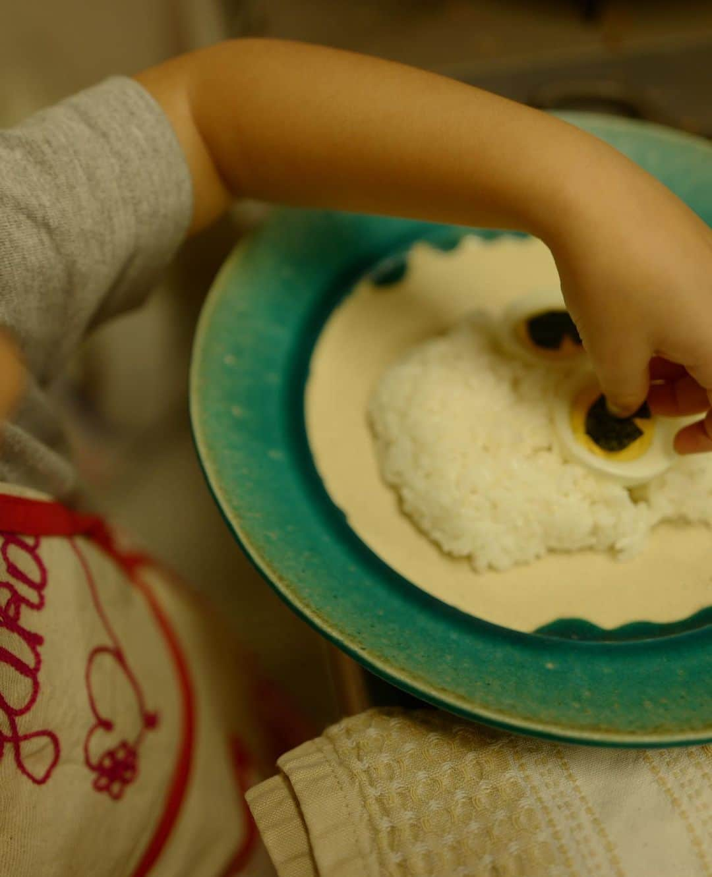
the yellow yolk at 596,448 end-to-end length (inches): 1.1
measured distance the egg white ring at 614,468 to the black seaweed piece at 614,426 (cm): 1.3
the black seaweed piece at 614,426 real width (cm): 1.8
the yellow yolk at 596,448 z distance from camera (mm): 318
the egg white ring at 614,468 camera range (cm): 31.5
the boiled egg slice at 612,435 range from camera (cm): 31.5
